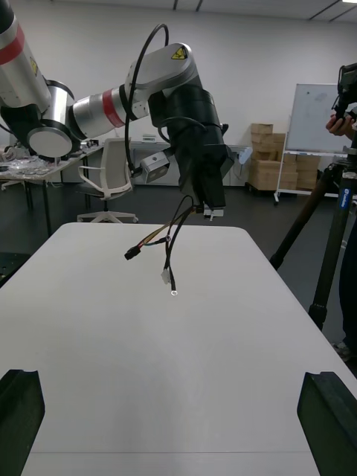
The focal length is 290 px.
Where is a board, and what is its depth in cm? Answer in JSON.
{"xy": [312, 109], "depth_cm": 424.1}
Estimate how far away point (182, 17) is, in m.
4.55
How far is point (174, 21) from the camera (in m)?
4.56
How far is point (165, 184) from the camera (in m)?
5.18
